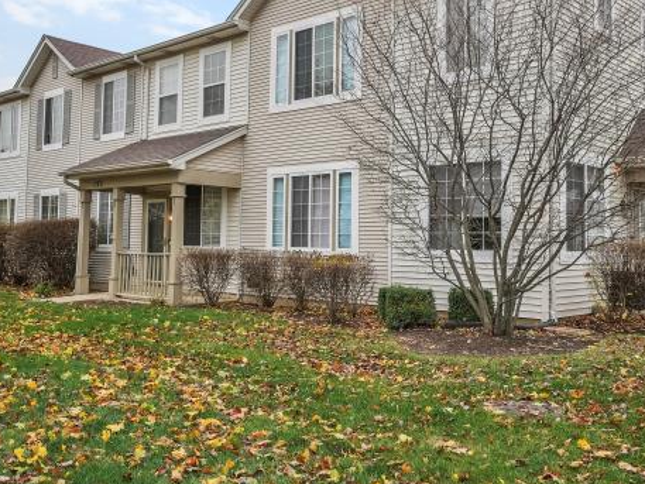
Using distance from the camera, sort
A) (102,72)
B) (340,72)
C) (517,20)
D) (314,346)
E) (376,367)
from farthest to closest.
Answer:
(102,72)
(340,72)
(517,20)
(314,346)
(376,367)

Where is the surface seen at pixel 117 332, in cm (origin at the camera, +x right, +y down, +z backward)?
(-323, 142, -1090)

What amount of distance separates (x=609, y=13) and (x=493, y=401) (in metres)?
8.56

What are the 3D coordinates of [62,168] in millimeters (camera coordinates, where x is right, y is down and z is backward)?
(-8528, -2435, -22477)

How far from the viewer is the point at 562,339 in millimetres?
9784

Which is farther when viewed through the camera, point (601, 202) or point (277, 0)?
point (277, 0)

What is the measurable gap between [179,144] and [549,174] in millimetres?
9934

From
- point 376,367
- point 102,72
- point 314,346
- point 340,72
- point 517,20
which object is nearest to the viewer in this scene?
point 376,367

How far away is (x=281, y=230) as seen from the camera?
15.4m

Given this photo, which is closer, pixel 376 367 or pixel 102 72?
pixel 376 367

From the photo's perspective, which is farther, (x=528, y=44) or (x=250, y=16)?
(x=250, y=16)

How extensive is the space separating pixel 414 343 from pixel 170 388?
3920 millimetres

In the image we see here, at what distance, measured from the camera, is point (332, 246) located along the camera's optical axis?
14.3 metres

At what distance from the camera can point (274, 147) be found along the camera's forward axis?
51.4 feet

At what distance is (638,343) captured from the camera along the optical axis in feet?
30.6

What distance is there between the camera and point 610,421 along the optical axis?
557 centimetres

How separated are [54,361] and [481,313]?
5.96m

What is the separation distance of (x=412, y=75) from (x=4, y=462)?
32.1ft

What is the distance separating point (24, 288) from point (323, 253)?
9.84m

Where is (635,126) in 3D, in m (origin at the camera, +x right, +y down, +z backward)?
(5.79, -2.13, -11.97)

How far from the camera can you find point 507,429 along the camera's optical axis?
5442 mm

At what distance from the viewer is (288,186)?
49.9ft

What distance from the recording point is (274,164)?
15.6 metres
